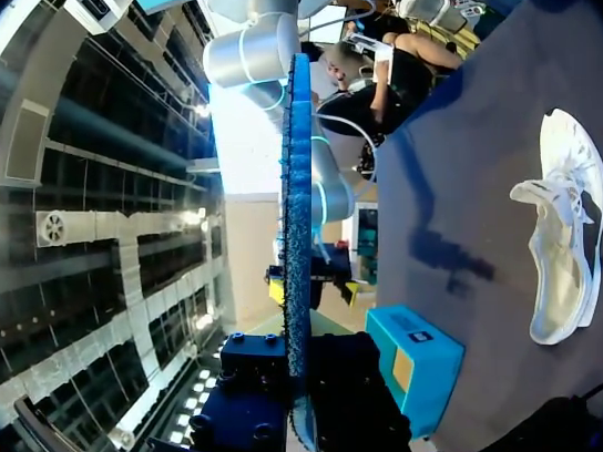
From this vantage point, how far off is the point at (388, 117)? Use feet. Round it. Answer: 4
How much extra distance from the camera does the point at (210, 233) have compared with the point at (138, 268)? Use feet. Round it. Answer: 9
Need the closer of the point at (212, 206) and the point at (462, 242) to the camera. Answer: point at (462, 242)
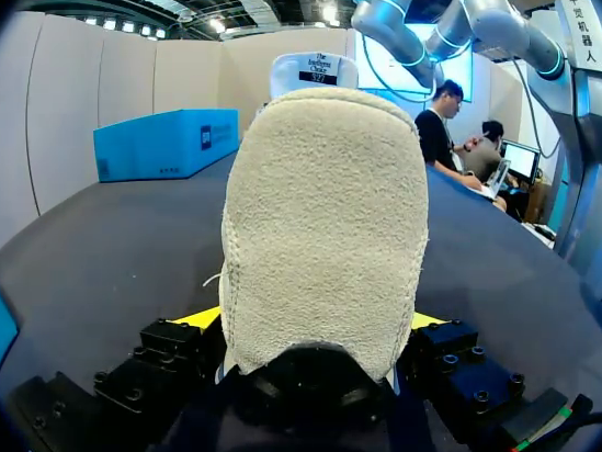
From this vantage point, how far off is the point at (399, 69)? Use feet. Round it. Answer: 5
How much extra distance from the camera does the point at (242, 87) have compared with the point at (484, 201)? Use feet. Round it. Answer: 6
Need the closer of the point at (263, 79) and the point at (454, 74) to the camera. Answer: point at (454, 74)
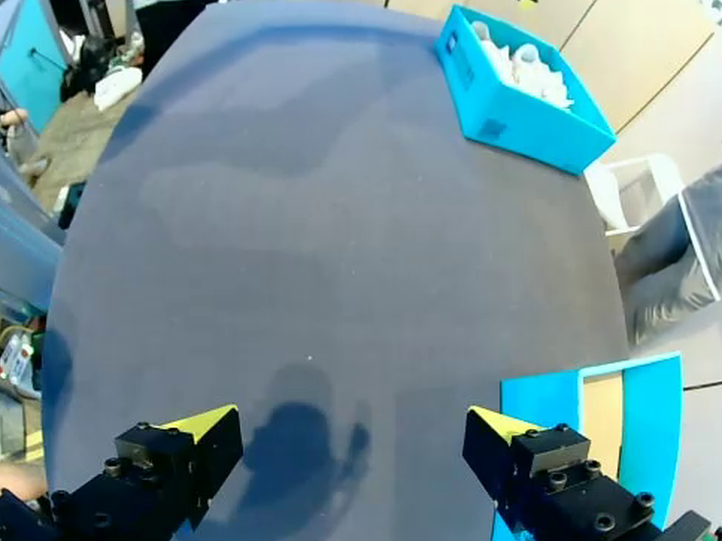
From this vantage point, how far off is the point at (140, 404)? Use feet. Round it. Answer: 1
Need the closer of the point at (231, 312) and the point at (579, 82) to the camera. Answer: point at (231, 312)
